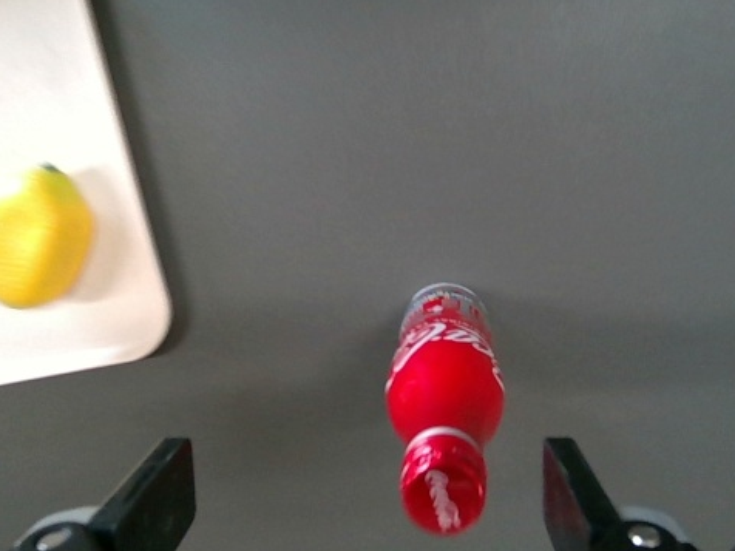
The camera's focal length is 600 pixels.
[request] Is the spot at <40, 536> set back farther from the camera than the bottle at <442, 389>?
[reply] no
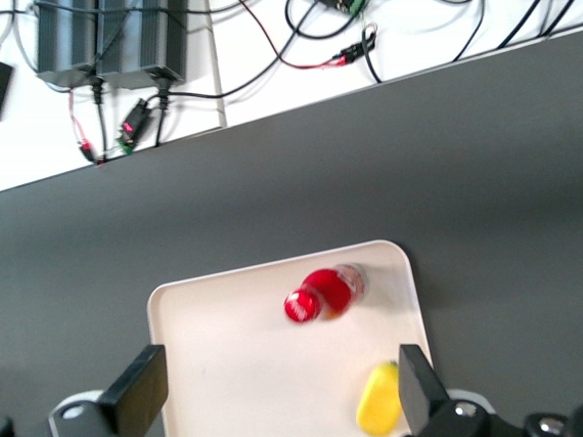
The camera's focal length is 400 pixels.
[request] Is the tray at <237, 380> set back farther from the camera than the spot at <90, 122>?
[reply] no
